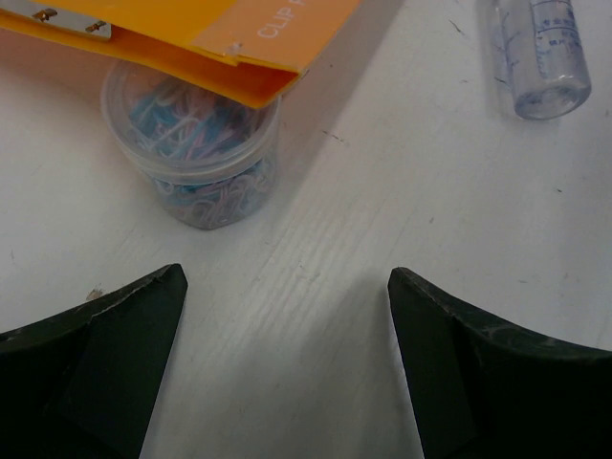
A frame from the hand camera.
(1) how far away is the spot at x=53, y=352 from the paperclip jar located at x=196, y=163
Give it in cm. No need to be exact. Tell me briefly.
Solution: approx 7 cm
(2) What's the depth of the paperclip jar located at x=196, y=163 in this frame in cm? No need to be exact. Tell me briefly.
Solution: The depth is 12 cm.
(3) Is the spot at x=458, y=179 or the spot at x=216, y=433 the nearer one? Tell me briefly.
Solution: The nearer one is the spot at x=216, y=433.
